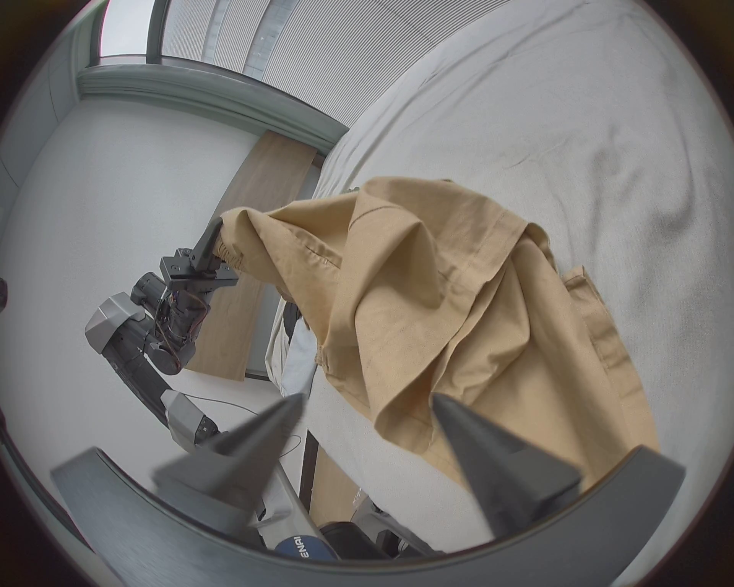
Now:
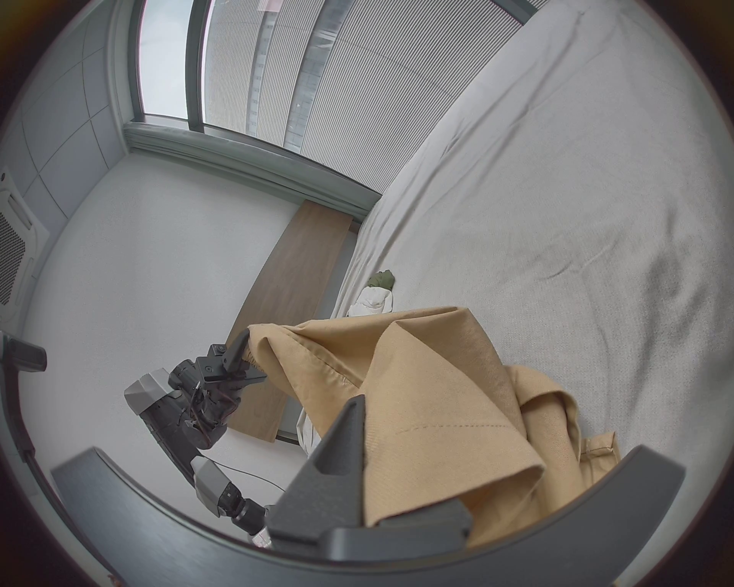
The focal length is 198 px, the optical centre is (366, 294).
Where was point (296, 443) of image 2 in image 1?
[266, 378]
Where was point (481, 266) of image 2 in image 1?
[452, 166]
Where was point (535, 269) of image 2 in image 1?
[499, 161]
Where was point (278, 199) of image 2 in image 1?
[237, 130]
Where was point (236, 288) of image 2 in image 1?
[193, 224]
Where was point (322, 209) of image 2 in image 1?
[284, 140]
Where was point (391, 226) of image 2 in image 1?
[361, 151]
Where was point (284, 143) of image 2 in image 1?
[244, 74]
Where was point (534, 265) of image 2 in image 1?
[499, 159]
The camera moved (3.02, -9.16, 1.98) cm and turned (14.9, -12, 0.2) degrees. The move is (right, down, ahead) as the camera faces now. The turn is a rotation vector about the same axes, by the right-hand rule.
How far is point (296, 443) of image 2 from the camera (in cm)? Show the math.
Same point in image 1: (266, 378)
Lens distortion: too large to triangulate
Estimated depth ≈ 80.7 cm
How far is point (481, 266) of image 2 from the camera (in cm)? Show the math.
Same point in image 1: (452, 166)
Lens distortion: too large to triangulate
Estimated depth ≈ 24.8 cm
